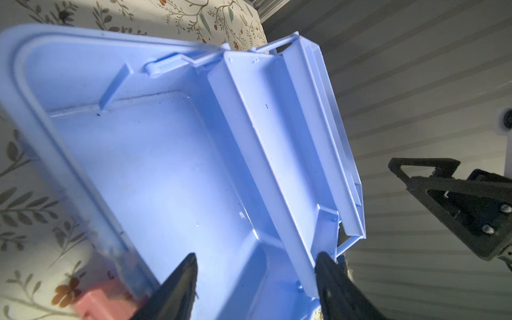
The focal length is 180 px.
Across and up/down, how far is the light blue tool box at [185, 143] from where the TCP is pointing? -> left by 2.9 inches, up by 0.6 inches
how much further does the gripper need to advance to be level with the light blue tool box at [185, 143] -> roughly 4.6 inches
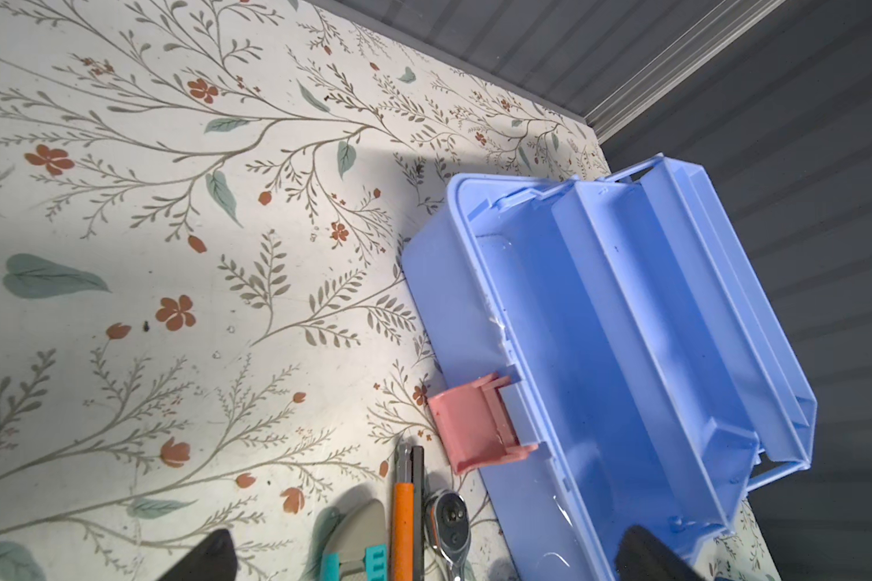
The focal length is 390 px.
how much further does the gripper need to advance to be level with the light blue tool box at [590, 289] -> roughly 7.4 inches
